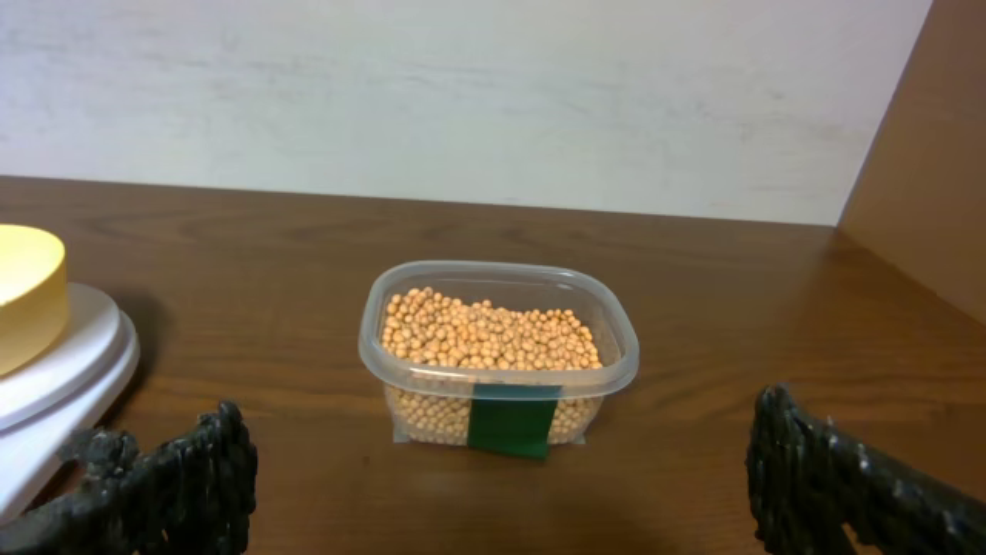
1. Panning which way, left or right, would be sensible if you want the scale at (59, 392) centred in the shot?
left
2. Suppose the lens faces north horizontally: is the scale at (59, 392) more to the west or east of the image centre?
west
